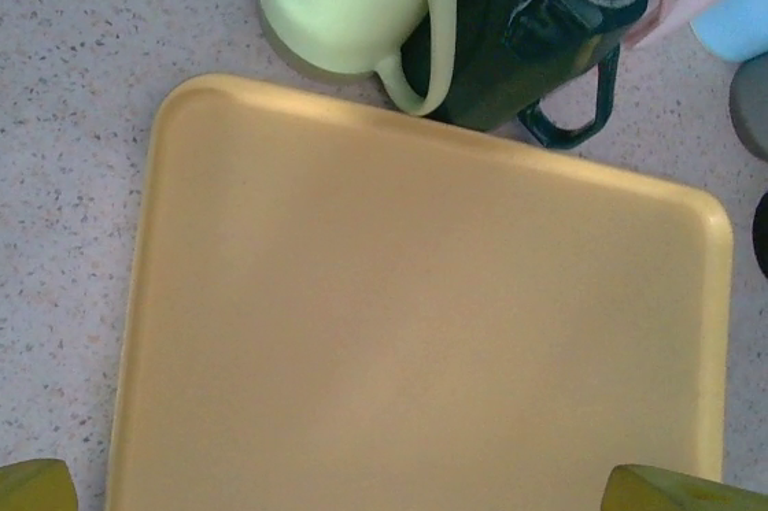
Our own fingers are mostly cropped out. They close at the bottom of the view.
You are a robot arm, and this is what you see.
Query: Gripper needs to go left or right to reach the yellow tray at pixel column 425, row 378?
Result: Right.
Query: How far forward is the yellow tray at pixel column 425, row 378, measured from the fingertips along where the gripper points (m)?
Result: 0.180 metres.
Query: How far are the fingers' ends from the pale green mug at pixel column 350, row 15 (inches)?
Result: 8.5 inches.
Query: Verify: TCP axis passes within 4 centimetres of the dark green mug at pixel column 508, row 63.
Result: No.
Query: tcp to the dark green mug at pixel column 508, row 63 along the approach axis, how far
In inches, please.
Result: 7.9 inches.
